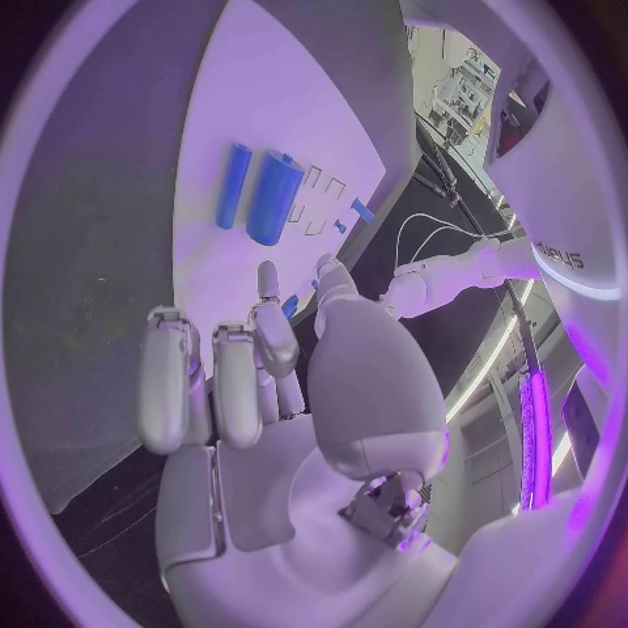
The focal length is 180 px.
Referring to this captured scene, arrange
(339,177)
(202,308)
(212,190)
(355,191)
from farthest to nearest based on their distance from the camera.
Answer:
(355,191) > (339,177) > (202,308) > (212,190)

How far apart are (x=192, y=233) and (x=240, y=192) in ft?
0.15

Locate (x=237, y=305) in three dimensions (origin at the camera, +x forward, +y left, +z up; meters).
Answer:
(0.221, 0.093, 0.009)

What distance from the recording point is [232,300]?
0.20 metres

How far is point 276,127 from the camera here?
10.5 centimetres

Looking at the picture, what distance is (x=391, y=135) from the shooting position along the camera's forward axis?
235 millimetres

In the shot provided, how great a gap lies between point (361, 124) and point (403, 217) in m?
0.64

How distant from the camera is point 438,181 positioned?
552mm

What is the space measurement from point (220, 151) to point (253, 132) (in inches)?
1.02

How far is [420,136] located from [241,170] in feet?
2.51

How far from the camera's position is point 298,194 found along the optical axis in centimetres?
16.4

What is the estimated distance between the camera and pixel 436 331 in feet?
3.02

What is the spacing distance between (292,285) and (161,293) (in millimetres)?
240

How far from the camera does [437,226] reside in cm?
64.3

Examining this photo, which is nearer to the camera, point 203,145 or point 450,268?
point 203,145

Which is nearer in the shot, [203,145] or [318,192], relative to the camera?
[203,145]

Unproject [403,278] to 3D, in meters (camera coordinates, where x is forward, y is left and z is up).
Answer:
(0.415, -0.248, 0.074)

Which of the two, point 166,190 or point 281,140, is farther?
point 281,140

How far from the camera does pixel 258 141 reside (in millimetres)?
103

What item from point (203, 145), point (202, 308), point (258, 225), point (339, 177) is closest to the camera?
point (203, 145)

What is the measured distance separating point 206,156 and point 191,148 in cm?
1.1

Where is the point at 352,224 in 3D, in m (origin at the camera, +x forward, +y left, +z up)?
(0.375, -0.101, 0.163)

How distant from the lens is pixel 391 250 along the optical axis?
772 millimetres
